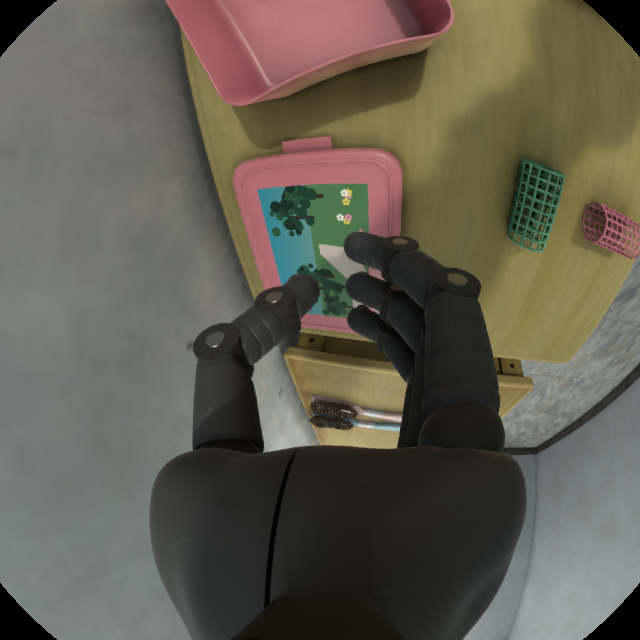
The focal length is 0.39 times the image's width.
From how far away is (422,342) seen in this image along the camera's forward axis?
8.9 centimetres

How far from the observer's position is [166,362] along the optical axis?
194 mm

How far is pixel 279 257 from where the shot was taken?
0.770 ft

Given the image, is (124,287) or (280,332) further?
(124,287)

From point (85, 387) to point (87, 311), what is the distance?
0.053 metres

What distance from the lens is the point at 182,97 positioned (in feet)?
0.450

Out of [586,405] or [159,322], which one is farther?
[586,405]

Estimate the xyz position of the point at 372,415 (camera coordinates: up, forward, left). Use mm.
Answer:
(-194, 474, -106)

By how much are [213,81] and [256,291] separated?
0.233 m

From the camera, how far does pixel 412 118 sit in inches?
4.88

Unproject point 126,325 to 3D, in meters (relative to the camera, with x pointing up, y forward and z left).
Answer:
(-0.004, 0.150, 0.147)

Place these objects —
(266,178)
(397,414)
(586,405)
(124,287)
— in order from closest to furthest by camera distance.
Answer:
(124,287), (266,178), (397,414), (586,405)

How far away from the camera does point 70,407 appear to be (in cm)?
10.0

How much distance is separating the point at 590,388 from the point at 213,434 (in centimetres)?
260.9

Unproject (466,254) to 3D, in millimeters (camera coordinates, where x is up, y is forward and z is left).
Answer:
(57, 186, -127)

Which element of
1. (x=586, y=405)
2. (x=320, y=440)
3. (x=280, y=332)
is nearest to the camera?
(x=280, y=332)

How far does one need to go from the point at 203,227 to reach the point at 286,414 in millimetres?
409

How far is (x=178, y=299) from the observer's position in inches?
7.96

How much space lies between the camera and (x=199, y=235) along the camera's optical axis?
0.215m

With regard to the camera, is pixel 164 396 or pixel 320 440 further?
pixel 320 440

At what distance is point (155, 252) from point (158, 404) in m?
0.133

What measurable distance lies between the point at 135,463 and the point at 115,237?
0.186 metres

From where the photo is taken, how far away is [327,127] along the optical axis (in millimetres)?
145
